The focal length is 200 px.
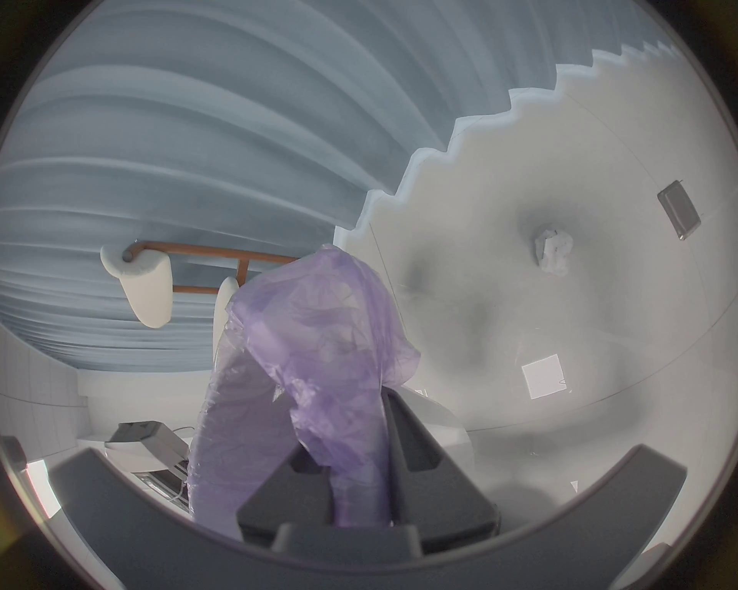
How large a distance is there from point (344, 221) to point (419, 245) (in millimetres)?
284

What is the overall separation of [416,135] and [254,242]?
0.612 meters

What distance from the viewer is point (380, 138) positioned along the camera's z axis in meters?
0.467

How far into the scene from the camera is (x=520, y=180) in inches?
14.70

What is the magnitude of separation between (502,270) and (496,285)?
0.037 meters

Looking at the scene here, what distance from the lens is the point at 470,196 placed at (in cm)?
46.5

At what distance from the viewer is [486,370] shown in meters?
0.412

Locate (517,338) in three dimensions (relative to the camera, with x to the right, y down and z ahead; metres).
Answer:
(0.335, 0.095, 0.374)

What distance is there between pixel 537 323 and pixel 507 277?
0.405 ft

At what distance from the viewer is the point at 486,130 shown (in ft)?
1.371

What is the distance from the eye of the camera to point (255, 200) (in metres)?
0.553

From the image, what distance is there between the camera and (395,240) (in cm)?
62.6

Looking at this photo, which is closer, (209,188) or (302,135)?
(302,135)

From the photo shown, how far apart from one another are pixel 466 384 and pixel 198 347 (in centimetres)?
207.4

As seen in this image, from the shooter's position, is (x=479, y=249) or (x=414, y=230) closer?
(x=479, y=249)

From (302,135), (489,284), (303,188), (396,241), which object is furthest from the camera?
(396,241)

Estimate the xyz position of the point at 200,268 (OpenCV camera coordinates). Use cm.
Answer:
(-69.6, -11.3, 67.0)

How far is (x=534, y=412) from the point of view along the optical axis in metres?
0.319

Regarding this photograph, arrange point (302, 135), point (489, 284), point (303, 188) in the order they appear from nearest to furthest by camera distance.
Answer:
1. point (302, 135)
2. point (489, 284)
3. point (303, 188)

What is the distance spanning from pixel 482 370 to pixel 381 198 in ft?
2.059

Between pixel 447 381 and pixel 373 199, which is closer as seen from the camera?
pixel 447 381

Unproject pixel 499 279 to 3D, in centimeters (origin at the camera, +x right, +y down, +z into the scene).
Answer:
(30.9, -3.8, 41.3)

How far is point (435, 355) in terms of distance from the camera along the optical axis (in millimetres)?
504
